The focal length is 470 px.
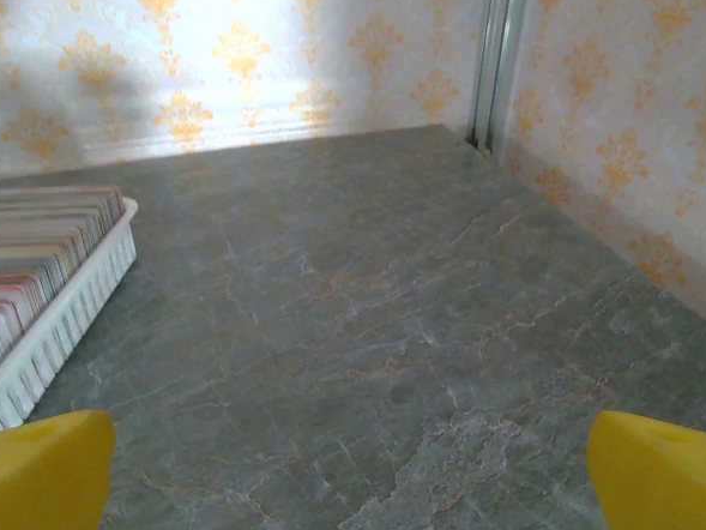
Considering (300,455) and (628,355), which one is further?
(628,355)

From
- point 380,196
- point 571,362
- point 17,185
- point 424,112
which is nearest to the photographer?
point 571,362

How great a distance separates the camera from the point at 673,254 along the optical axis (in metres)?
0.37

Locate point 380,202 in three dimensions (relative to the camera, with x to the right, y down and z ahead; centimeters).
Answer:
(2.4, -5.5, 41.1)

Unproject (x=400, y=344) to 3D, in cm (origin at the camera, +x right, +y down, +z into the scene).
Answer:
(2.8, 4.6, 27.1)

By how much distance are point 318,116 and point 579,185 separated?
11.27 inches

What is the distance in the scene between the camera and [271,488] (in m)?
0.20

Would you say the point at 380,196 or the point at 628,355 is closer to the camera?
the point at 628,355

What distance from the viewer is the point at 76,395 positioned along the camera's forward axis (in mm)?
242

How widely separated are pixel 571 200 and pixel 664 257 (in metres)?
0.12

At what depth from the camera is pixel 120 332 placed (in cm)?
27.9

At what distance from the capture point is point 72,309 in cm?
25.8

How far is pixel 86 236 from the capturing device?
27.5cm

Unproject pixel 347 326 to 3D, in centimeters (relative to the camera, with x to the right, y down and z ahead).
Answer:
(-0.4, 3.7, 28.3)

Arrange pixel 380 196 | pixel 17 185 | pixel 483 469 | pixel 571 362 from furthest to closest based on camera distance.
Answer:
pixel 17 185 > pixel 380 196 > pixel 571 362 > pixel 483 469

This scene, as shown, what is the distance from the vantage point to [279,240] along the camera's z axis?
362mm

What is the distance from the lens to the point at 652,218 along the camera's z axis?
0.38 metres

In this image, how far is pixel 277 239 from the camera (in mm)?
362

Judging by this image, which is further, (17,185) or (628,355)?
(17,185)

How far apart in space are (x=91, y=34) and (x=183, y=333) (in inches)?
12.98

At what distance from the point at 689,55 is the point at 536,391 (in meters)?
0.27

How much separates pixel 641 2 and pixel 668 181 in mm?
139

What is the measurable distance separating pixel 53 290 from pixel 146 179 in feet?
0.76
